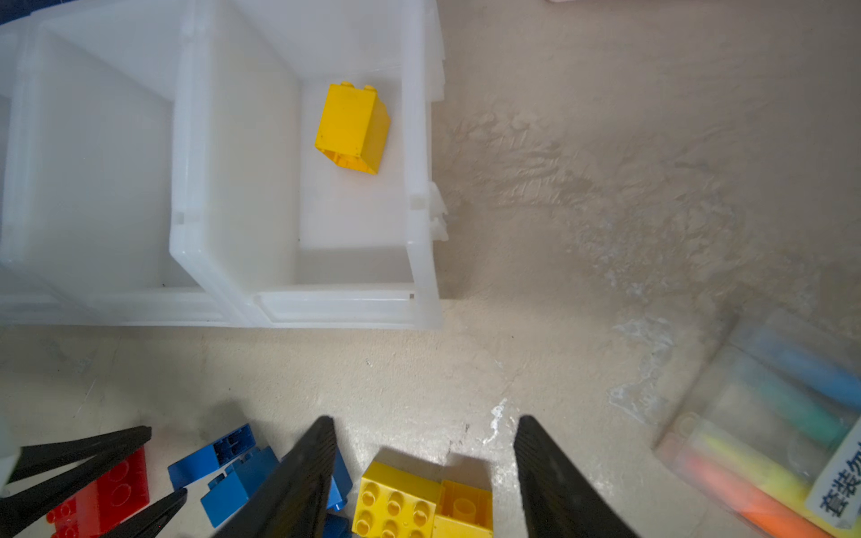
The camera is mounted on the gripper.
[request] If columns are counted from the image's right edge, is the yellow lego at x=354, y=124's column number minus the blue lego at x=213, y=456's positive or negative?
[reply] Negative
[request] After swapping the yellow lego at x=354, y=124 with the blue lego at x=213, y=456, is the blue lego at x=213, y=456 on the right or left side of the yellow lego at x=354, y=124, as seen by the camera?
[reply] Right
